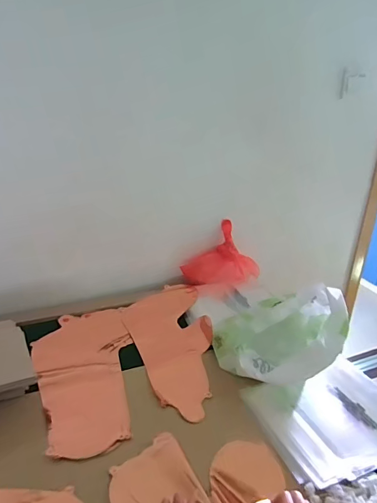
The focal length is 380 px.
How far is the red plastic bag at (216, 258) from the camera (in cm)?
113.6
